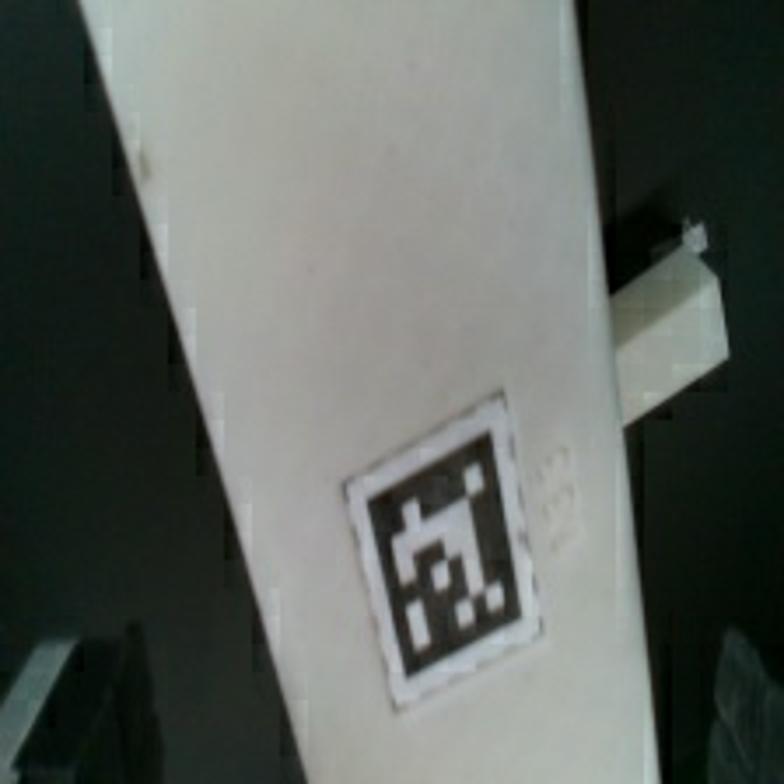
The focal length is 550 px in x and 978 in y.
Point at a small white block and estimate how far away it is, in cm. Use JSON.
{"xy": [666, 309], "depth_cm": 22.5}
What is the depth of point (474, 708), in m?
0.094
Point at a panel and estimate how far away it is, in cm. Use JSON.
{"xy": [334, 316], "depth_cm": 7.8}
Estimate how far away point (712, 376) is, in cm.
26.0
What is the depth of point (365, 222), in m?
0.075
